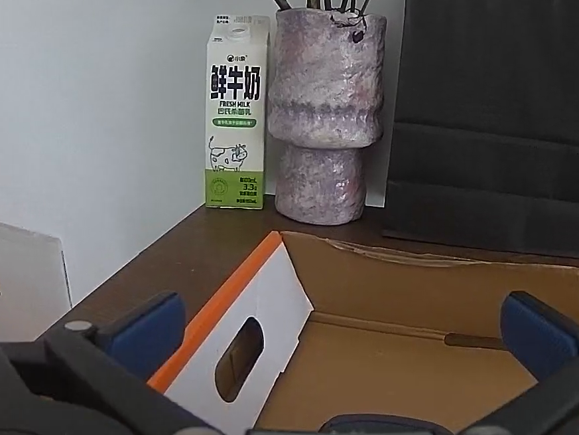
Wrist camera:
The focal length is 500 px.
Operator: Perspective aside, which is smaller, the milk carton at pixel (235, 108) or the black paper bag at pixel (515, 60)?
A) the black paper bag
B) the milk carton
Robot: B
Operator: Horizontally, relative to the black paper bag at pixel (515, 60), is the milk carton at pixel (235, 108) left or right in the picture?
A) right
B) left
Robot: B
